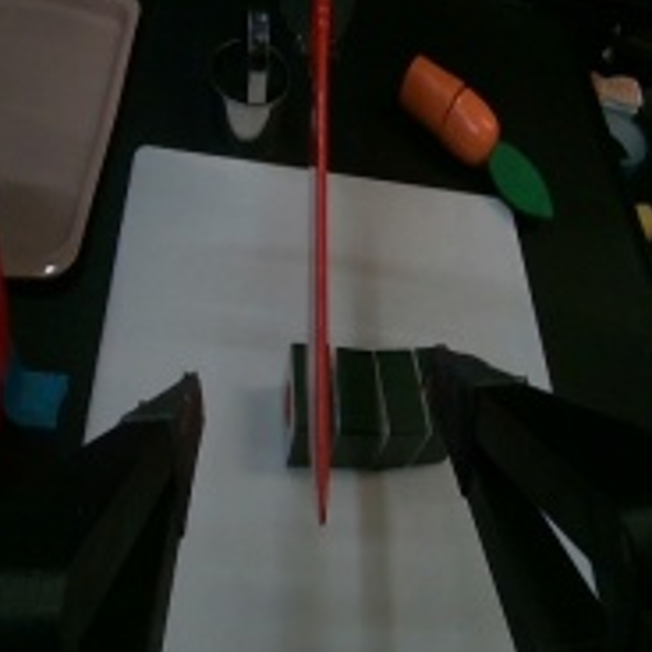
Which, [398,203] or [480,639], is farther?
[398,203]

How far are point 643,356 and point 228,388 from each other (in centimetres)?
27.0

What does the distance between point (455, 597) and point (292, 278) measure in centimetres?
16.3

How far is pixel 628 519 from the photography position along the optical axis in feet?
0.247

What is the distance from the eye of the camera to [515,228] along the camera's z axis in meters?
0.390

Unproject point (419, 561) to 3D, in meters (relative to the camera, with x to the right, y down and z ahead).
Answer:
(0.048, 0.090, 0.284)

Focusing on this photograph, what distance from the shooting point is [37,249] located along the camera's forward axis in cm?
32.0

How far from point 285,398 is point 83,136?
0.200 metres

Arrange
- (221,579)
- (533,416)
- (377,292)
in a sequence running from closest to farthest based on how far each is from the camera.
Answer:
(533,416) → (221,579) → (377,292)

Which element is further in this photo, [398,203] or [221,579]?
[398,203]

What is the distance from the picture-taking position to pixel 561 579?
0.108 metres

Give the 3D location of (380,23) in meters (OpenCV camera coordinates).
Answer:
(0.047, -0.194, 0.462)

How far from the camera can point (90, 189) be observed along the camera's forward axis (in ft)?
1.105

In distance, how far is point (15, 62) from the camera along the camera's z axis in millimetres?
378

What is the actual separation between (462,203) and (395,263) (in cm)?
7.0

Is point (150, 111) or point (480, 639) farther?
point (150, 111)

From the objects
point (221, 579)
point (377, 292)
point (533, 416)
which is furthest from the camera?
point (377, 292)

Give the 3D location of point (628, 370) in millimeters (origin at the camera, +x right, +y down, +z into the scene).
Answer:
(196, 21, 359)

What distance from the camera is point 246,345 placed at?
1.034 feet

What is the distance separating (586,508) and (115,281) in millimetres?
287

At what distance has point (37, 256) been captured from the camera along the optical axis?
314 millimetres

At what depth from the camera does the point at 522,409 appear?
0.348 feet

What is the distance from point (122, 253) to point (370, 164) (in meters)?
0.178
